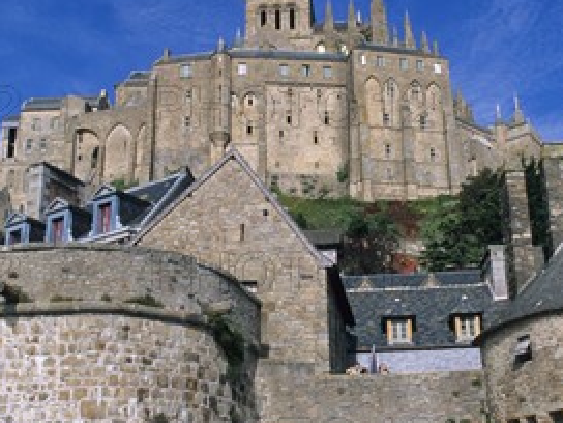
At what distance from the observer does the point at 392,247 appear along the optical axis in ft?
220

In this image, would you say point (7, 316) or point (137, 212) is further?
point (137, 212)

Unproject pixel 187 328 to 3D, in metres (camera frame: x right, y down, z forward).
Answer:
(-1.64, 2.05, 17.86)

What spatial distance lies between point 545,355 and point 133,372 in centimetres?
706

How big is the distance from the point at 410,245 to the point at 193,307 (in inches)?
2331

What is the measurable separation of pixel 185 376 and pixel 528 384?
238 inches

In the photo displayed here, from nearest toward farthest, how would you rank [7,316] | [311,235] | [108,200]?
[7,316] < [108,200] < [311,235]

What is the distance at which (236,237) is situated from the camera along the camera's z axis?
23766 mm

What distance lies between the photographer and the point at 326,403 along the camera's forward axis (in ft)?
65.5

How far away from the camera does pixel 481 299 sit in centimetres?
3142

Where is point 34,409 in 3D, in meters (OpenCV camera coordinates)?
(-3.94, 3.16, 16.54)

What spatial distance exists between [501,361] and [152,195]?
16177 millimetres

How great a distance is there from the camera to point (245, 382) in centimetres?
1941

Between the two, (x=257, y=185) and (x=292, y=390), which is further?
(x=257, y=185)

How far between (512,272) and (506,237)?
1.08 m

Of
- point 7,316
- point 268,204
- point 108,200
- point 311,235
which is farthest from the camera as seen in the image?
point 311,235

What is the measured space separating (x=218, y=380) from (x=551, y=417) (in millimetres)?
5925

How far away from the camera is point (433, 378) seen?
65.5 ft

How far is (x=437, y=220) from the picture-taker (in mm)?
68960

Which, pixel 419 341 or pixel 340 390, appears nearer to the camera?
pixel 340 390

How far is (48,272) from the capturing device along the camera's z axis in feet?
56.4

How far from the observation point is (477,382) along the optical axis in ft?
64.6

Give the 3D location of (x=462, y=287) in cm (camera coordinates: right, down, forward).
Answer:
(591, 247, 3239)
